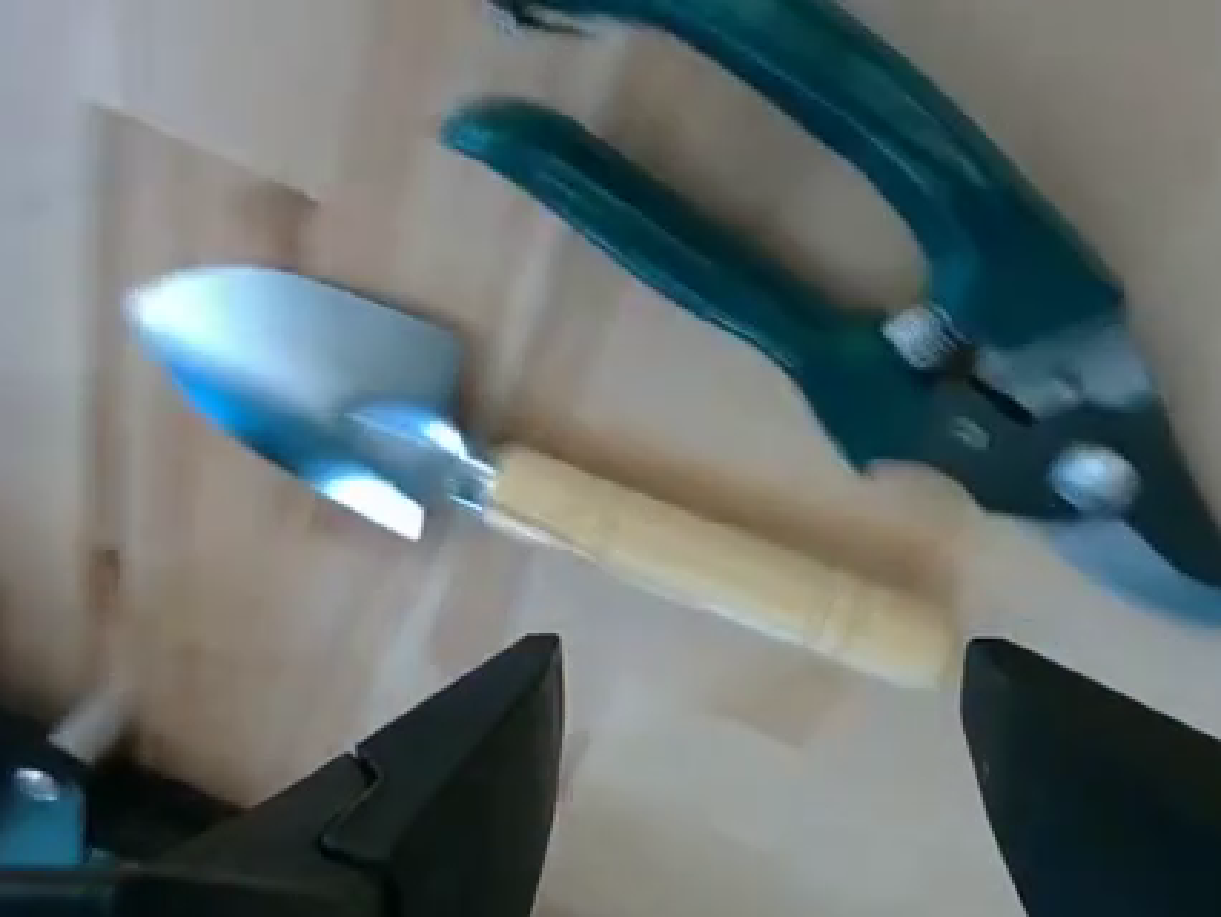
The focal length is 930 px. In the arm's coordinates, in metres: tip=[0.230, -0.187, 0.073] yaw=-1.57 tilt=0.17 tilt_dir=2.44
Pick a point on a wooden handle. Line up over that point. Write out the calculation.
Wooden handle: at (674, 554)
Where the gripper would land: (767, 443)
Offset right in the image ≈ -0.016 m
Offset up in the image ≈ -0.020 m
Image right, in the arm's axes = (cos(yaw), sin(yaw)) = (cos(-1.57), sin(-1.57)) = (0.001, -1.000)
Image up, in the arm's axes = (-sin(yaw), cos(yaw)) = (1.000, 0.001)
Move = offset right × image right + offset up × image up = -0.016 × (0.001, -1.000) + (-0.020) × (1.000, 0.001) = (-0.020, 0.016) m
New position = tip + move = (0.230, -0.187) + (-0.020, 0.016) = (0.210, -0.171) m
Distance to move = √((-0.020)² + 0.016²) = 0.026 m
Lined up already (within 0.02 m)? 0.026 ≥ 0.02, so no
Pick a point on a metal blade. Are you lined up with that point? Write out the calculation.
Metal blade: at (285, 353)
Where the gripper would land: (767, 443)
Offset right in the image ≈ -0.094 m
Offset up in the image ≈ 0.014 m
Image right, in the arm's axes = (cos(yaw), sin(yaw)) = (cos(-1.57), sin(-1.57)) = (0.001, -1.000)
Image up, in the arm's axes = (-sin(yaw), cos(yaw)) = (1.000, 0.001)
Move = offset right × image right + offset up × image up = -0.094 × (0.001, -1.000) + 0.014 × (1.000, 0.001) = (0.014, 0.094) m
New position = tip + move = (0.230, -0.187) + (0.014, 0.094) = (0.244, -0.093) m
Distance to move = √(0.014² + 0.094²) = 0.095 m
Lined up (within 0.02 m)? 0.095 ≥ 0.02, so no
